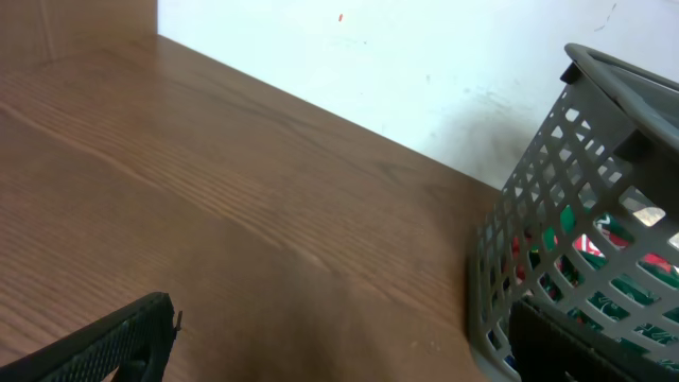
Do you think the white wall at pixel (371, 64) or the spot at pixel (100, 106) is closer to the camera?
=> the spot at pixel (100, 106)
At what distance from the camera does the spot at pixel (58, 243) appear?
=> 0.318 m
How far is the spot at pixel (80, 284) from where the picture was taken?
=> 0.298 m
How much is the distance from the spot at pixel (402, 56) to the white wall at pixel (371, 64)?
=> 0.055 m
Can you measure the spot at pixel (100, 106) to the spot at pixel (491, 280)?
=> 0.555 m
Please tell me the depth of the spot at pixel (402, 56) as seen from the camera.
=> 0.584 m
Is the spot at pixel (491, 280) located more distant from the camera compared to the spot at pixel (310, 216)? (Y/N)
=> N
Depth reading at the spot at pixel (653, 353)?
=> 0.232 m
